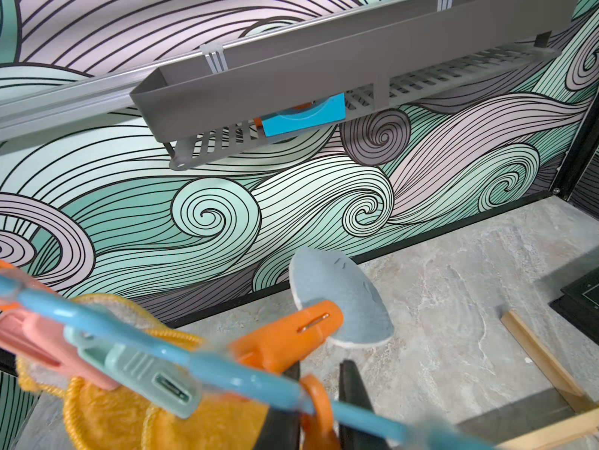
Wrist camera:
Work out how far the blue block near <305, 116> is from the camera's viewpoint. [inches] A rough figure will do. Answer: Somewhere near 9 inches.
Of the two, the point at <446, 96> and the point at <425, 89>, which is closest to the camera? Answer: The point at <425, 89>, by the look of it.
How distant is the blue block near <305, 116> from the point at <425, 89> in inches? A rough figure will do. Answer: Around 5 inches, point to point.
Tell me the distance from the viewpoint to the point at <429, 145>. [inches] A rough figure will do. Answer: Its depth is about 18 inches.
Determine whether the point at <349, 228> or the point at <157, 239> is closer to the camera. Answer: The point at <157, 239>, by the look of it.
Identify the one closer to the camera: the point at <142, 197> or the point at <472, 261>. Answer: Pretty sure it's the point at <142, 197>.
